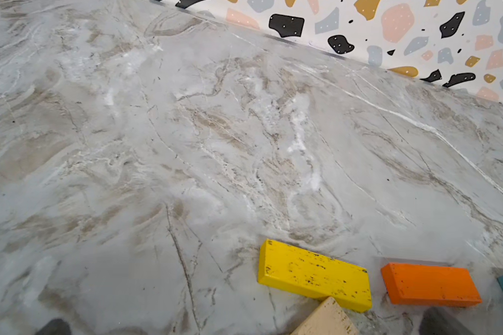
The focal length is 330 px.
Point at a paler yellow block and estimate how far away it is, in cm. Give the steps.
Position in the image: (301, 271)
Edge pixels: (259, 260), (370, 291)
Apparent span = √((370 − 259)² + (291 − 260)²) = 115 px
Physical span ≈ 9.3 cm
Depth = focal length × physical span ÷ apparent span = 330 × 9.3 ÷ 115 = 26.7 cm
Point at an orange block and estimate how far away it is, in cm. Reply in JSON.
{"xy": [416, 284], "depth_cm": 28.3}
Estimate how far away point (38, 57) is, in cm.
32.2
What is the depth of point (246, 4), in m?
0.492
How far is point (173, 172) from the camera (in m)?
0.290
